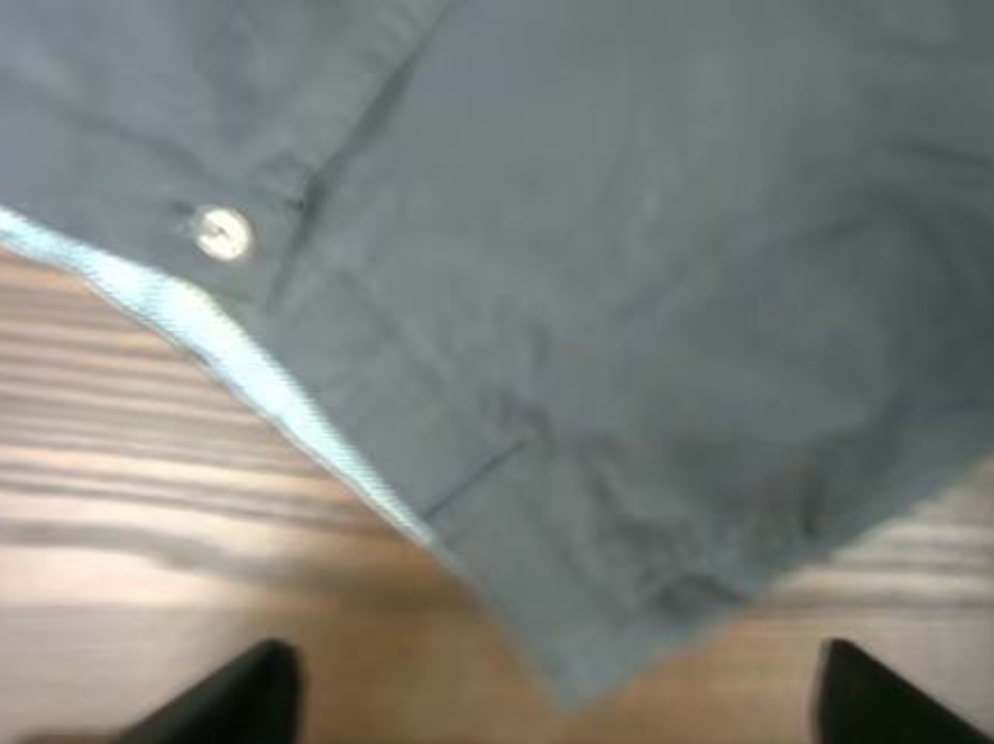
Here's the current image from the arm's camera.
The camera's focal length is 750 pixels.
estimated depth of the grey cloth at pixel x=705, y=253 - 0.249 metres.
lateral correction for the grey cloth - Right by 0.048 metres.
